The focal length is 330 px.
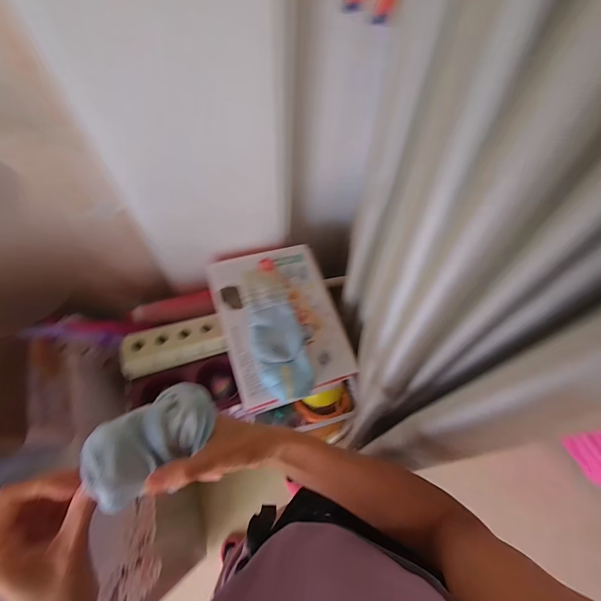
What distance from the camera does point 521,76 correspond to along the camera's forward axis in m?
0.640

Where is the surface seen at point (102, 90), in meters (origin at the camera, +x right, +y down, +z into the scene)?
(-0.285, -0.302, 0.472)

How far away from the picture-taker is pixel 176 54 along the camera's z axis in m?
0.531

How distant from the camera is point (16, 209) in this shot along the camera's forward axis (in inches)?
20.22

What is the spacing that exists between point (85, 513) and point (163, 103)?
0.570 m

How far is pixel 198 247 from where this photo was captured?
0.690 m

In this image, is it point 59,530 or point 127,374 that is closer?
point 59,530

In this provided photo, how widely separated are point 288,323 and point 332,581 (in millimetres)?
386

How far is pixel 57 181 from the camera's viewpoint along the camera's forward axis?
1.877ft

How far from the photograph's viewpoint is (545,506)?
1.434 metres

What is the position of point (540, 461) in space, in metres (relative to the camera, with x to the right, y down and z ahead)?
(1.071, 0.716, 1.466)

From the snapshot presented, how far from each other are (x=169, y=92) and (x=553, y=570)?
2125 millimetres

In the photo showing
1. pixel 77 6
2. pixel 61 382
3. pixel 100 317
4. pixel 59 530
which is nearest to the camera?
pixel 59 530

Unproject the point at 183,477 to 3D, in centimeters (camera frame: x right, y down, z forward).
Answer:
(-9.7, 14.7, 27.2)

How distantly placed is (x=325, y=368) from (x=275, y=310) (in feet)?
0.484

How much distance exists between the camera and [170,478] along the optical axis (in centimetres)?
26.8

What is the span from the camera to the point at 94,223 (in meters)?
0.665

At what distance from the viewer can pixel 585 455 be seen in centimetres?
128.2

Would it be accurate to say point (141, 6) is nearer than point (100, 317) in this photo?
Yes

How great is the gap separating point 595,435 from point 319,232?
1333 millimetres

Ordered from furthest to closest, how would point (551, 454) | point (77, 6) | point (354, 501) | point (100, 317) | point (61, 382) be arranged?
point (551, 454), point (100, 317), point (61, 382), point (77, 6), point (354, 501)

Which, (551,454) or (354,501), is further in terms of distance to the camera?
(551,454)

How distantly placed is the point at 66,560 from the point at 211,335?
45.1cm
